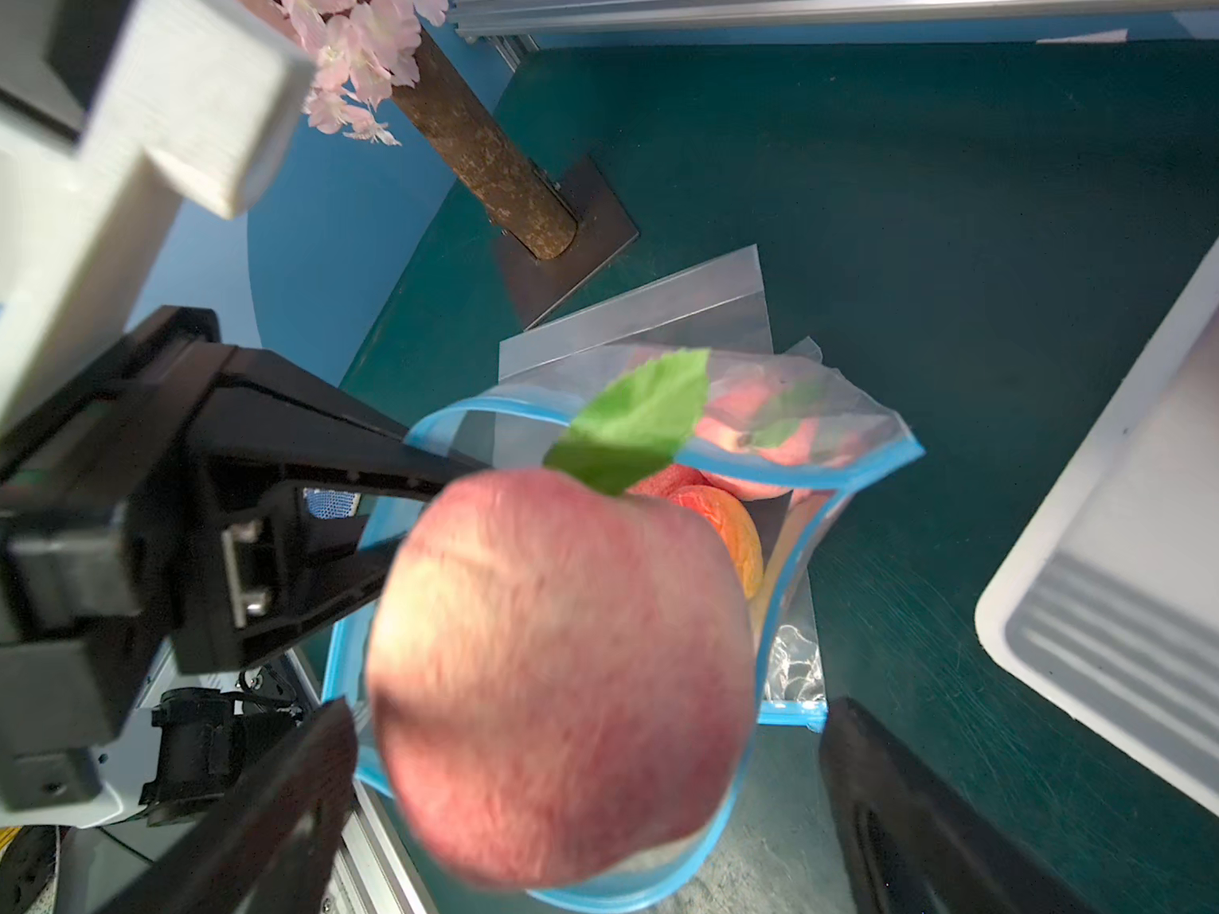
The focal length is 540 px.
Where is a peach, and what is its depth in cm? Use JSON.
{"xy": [526, 751], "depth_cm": 8.6}
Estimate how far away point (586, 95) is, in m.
0.63
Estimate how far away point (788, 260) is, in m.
0.42
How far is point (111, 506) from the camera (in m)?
0.09
